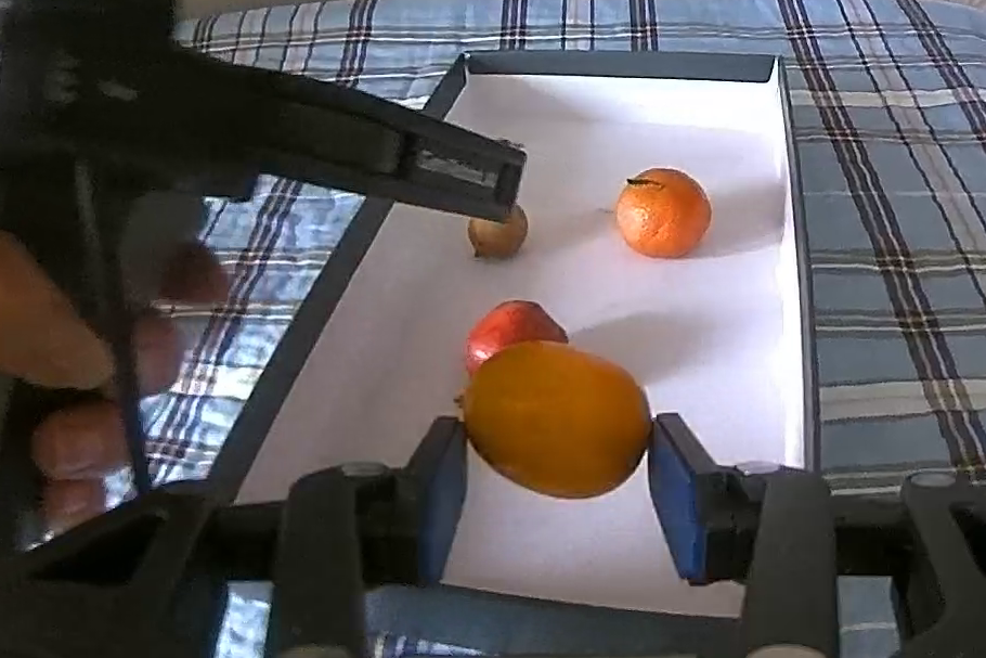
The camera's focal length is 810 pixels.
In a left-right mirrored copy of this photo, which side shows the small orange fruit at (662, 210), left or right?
Left.
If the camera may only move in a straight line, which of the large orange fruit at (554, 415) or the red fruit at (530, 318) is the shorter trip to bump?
The large orange fruit.
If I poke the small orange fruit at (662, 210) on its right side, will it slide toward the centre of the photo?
Yes.
